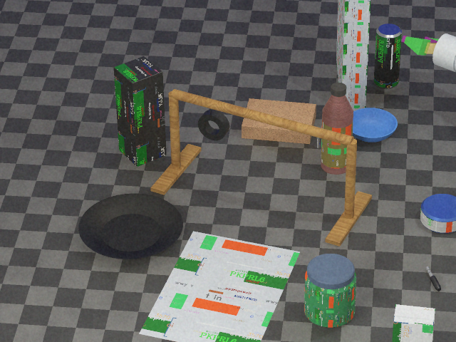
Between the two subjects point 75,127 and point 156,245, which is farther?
point 75,127

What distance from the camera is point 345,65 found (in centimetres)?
334.4

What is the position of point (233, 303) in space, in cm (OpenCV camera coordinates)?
(1.0, 23.7, 294.3)

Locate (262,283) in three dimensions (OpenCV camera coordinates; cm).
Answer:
(6.3, 20.5, 298.3)

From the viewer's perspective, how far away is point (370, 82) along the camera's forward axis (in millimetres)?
3499

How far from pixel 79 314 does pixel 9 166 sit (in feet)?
1.554

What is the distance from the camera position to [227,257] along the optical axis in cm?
304.4

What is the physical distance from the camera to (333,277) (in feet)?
9.306

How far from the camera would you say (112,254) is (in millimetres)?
3034

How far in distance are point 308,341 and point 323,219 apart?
1.117 feet

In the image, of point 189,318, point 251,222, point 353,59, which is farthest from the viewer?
point 353,59

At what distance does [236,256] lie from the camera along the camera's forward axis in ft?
9.996

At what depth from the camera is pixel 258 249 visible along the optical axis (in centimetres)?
306.2

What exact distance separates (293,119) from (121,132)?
35.2 centimetres

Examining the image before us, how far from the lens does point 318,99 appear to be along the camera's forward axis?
3.451 metres

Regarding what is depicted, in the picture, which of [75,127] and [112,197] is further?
[75,127]

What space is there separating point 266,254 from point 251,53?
681mm
